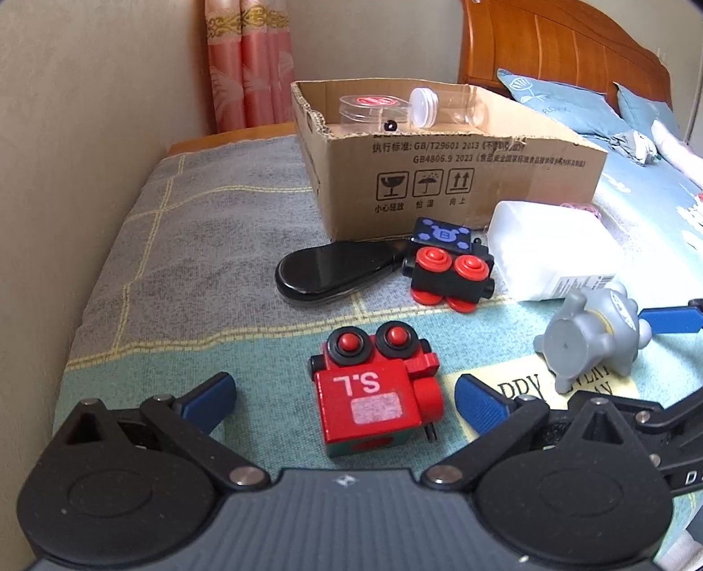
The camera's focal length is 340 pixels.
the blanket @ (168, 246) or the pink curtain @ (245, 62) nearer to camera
The blanket is nearer the lens.
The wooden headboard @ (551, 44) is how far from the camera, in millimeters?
Its depth is about 1016mm.
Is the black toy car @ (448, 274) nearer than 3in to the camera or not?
no
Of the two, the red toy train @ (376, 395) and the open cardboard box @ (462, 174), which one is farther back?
The open cardboard box is further.
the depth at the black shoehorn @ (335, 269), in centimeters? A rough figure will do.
I'd say 19cm.
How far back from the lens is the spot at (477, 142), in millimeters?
I'd say 188mm.
